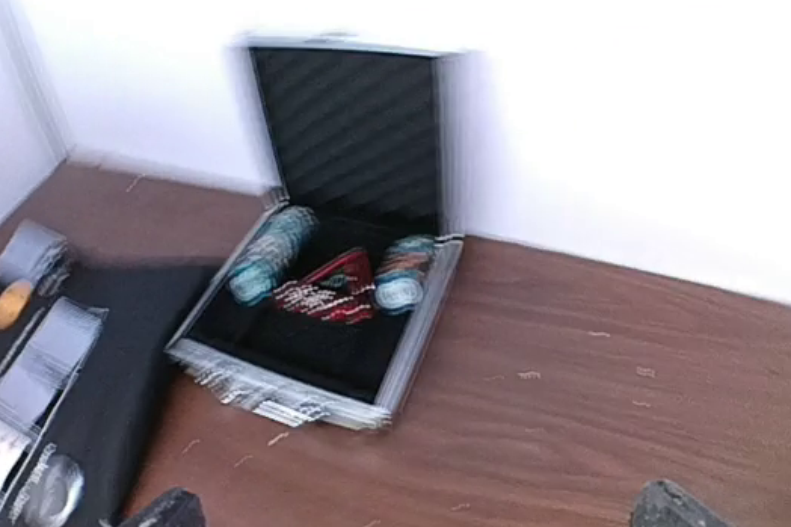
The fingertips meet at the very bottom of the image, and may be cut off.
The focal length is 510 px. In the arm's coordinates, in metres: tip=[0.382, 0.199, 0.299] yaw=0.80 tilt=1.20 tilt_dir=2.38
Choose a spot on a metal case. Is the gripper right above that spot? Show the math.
Metal case: pixel (316, 89)
Spot straight below the gripper: below the picture
Offset right in the picture ≈ -0.090 m
Offset up in the picture ≈ 0.387 m
Picture right, in the arm's axes = (cos(yaw), sin(yaw)) = (cos(0.80), sin(0.80)) = (0.697, 0.717)
Picture up, in the arm's axes = (-sin(yaw), cos(yaw)) = (-0.717, 0.697)
Move = offset right × picture right + offset up × picture up = -0.090 × (0.697, 0.717) + 0.387 × (-0.717, 0.697) = (-0.340, 0.205) m
New position = tip + move = (0.382, 0.199) + (-0.340, 0.205) = (0.042, 0.404) m
Distance to move = √((-0.340)² + 0.205²) = 0.397 m
Lined up (within 0.02 m)? 0.397 ≥ 0.02, so no
